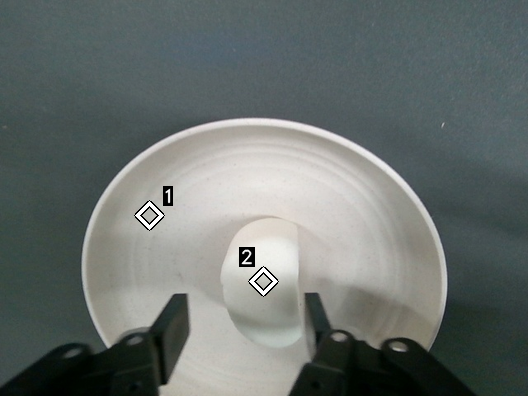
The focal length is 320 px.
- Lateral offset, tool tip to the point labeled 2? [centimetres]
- Right: 0.9 cm
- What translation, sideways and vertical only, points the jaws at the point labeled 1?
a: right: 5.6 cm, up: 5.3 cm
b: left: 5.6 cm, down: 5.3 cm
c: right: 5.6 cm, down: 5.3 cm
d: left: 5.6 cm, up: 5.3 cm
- d
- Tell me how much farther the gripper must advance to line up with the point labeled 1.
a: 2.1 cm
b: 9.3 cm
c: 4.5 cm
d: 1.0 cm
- a
